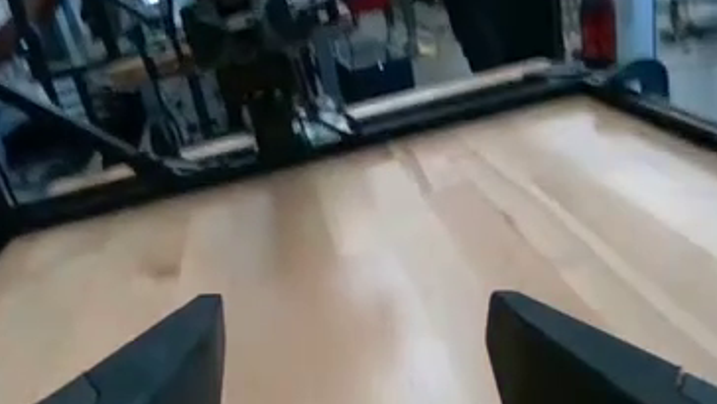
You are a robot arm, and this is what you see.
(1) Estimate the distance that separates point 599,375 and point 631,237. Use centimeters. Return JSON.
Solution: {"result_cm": 43.1}
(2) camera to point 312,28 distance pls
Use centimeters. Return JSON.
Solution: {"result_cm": 59.1}
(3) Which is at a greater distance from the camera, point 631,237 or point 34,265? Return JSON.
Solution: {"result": "point 34,265"}
